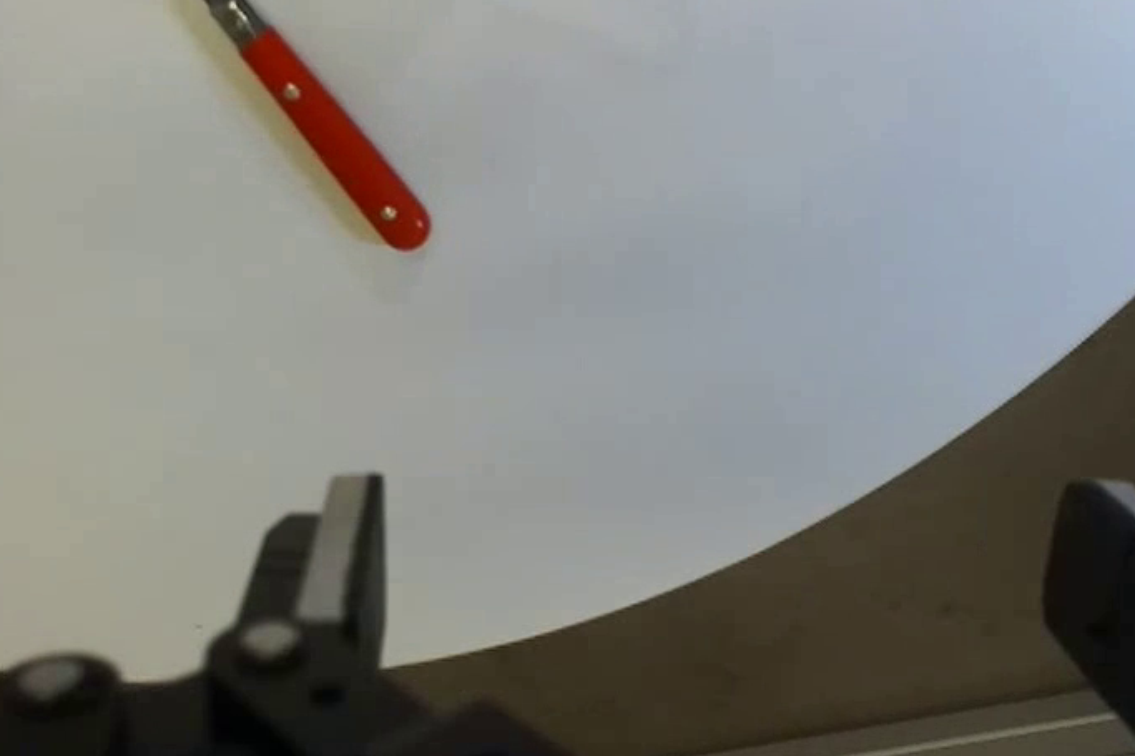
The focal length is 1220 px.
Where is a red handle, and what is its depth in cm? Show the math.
Pixel: (368, 178)
Edge pixels: (255, 36), (420, 245)
Apparent span = sqrt((420 - 255)^2 + (245 - 36)^2) = 266 px
True span ≈ 8.6 cm
Depth = focal length * true span / apparent span = 1220 * 8.6 / 266 = 39.4 cm
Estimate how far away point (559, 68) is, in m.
0.397
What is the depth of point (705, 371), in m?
0.439
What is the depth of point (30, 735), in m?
0.099
